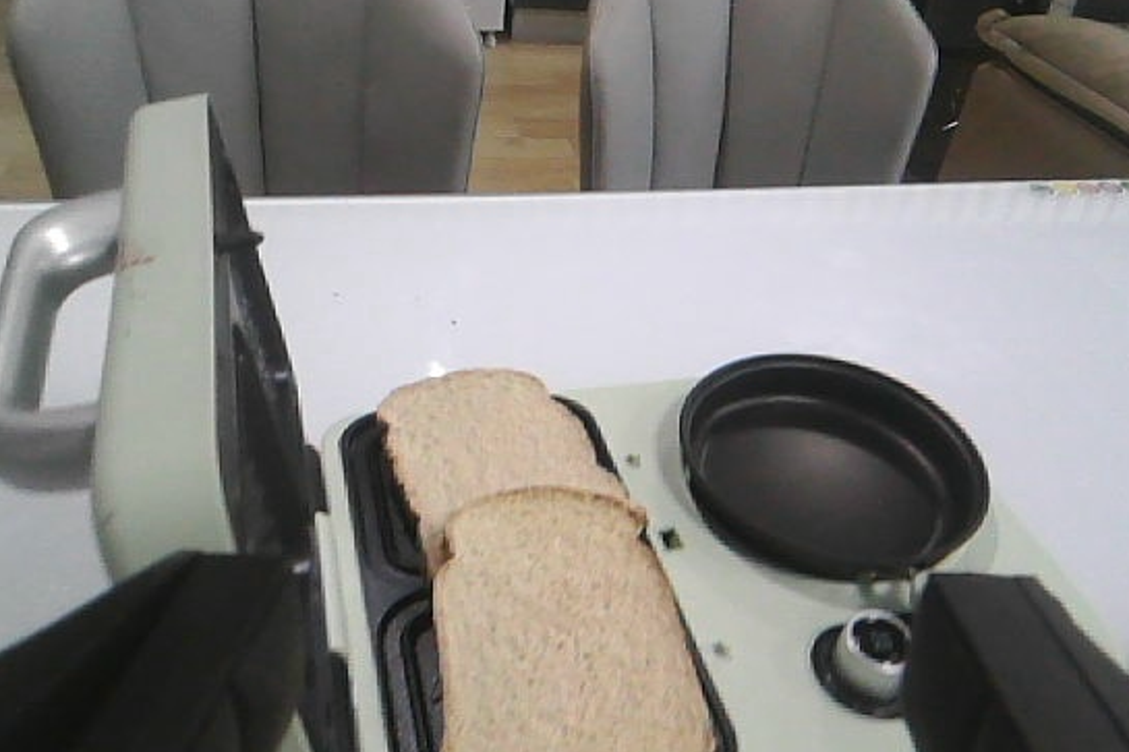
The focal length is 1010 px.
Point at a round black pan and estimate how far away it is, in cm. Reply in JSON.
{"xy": [827, 469], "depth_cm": 55.9}
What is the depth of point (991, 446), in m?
0.687
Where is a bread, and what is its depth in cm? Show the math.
Pixel: (574, 692)
Opposite edges: (440, 650), (684, 630)
Size in the image = sqrt((684 - 440)^2 + (650 - 630)^2) = 245 px
True size ≈ 10.2 cm
Distance from the camera = focal length * true size / size in the image = 1010 * 10.2 / 245 = 42.0 cm
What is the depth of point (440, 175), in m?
1.211
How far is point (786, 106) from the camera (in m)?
1.375
